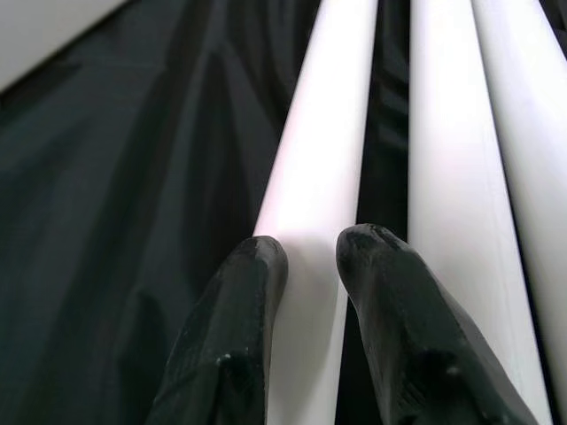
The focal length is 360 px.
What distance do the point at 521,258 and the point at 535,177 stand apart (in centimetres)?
3.2

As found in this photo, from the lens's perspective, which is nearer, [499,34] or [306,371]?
[306,371]

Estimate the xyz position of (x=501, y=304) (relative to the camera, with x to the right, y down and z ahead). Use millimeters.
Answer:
(68, 30, 111)

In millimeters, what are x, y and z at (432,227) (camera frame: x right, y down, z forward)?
(54, 8, 130)

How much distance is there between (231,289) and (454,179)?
10.4 cm

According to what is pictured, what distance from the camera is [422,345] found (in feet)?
0.187

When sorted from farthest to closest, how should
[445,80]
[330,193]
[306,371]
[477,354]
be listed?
1. [445,80]
2. [330,193]
3. [306,371]
4. [477,354]

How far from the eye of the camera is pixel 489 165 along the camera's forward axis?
5.46 inches

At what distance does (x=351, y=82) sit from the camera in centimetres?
16.7

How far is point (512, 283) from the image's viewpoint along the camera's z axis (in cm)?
11.5

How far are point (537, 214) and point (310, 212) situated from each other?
0.086 meters

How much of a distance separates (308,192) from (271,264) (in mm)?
48

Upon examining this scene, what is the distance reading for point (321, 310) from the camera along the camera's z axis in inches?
3.95

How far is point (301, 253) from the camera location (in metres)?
0.106

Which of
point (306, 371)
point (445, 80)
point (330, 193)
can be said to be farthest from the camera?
point (445, 80)

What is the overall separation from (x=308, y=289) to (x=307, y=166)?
4.8 centimetres

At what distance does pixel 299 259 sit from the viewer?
4.16 inches

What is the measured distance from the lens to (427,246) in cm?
12.7

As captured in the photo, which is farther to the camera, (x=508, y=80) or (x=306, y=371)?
(x=508, y=80)

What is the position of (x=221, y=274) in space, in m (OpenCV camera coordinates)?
(-0.013, 0.014, 0.074)

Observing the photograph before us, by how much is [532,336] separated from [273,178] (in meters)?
0.099

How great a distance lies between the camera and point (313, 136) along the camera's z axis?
0.466 ft

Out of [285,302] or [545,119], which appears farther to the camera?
[545,119]
